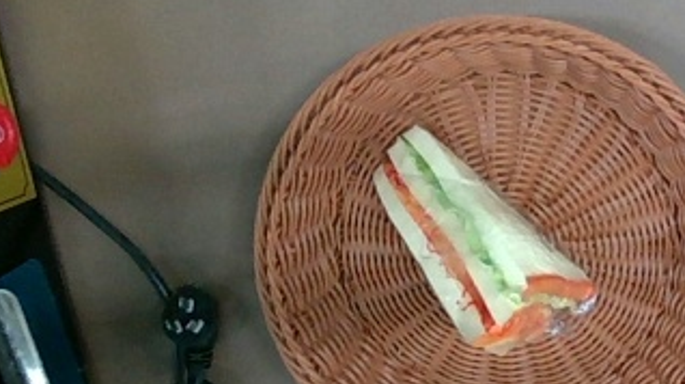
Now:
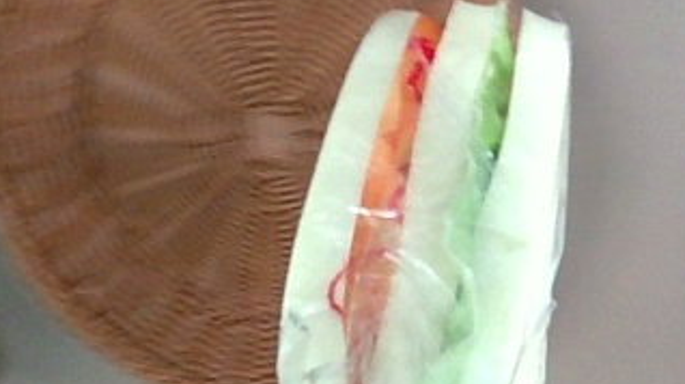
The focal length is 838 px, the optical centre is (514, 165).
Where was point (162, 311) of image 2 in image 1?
out of view
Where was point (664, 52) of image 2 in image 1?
out of view
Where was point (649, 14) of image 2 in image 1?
out of view
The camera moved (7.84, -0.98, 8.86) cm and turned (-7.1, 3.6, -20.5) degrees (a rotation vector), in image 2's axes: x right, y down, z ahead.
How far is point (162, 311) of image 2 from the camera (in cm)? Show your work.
In image 1: out of view, so can't triangulate
Depth ≈ 45.7 cm
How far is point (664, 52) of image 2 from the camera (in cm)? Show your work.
In image 1: out of view, so can't triangulate
Depth ≈ 42.1 cm
